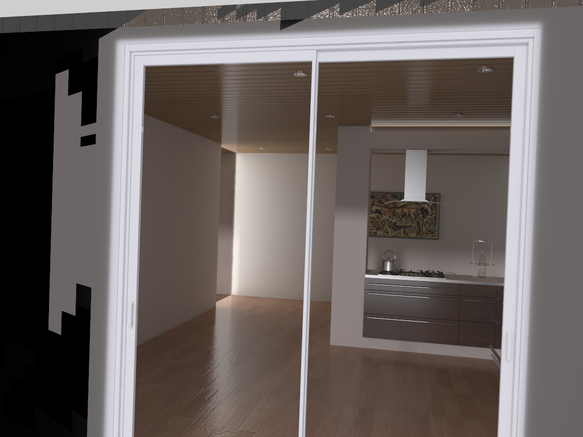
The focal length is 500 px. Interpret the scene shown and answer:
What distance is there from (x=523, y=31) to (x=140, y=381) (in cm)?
417

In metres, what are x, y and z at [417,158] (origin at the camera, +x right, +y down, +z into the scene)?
(1.51, -0.72, 6.08)

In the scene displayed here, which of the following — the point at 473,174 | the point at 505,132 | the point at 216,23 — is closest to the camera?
the point at 216,23

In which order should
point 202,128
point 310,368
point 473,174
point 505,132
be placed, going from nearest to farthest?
point 310,368 < point 505,132 < point 202,128 < point 473,174

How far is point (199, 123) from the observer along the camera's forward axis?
6.39 m

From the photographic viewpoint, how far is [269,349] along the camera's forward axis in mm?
5930

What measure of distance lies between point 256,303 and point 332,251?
1.66 m

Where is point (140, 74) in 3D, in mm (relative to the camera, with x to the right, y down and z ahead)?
(-902, -865, 3025)

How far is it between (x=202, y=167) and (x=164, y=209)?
1.39m

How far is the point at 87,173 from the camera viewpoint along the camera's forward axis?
307 cm

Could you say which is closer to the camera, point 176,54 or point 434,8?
point 434,8

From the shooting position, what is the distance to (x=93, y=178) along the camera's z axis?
307 centimetres

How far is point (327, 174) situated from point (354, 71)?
5412 millimetres

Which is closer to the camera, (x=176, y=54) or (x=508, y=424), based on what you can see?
(x=508, y=424)

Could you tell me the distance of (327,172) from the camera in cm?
920

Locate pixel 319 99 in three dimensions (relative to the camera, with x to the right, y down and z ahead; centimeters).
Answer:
(27, -112, 478)

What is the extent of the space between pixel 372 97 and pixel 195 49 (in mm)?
2093

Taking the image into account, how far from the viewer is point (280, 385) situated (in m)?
4.73

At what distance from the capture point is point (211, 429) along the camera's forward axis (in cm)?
373

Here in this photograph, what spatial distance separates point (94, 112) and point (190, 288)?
460 centimetres

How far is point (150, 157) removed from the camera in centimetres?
602

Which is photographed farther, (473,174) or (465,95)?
(473,174)

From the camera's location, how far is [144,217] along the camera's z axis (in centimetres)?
594
